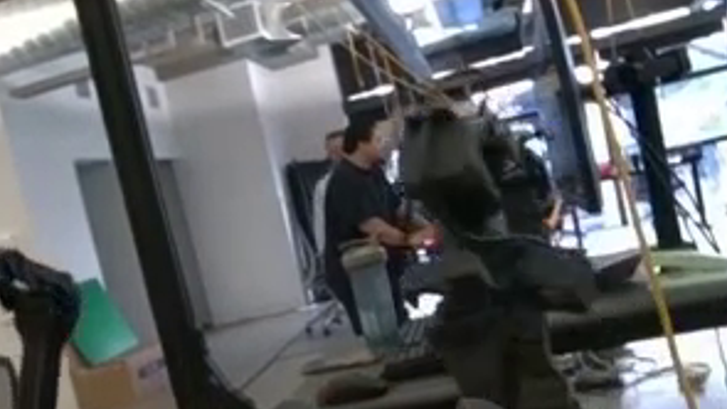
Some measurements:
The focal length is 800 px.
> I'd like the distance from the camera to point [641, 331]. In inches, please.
approximately 46.4 in
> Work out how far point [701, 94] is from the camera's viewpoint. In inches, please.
approximately 214.4 in
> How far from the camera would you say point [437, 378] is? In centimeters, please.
approximately 128.4 cm
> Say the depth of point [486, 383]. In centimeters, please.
approximately 55.2 cm
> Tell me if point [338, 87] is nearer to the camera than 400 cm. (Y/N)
N
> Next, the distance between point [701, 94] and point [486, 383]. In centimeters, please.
approximately 539.7 cm
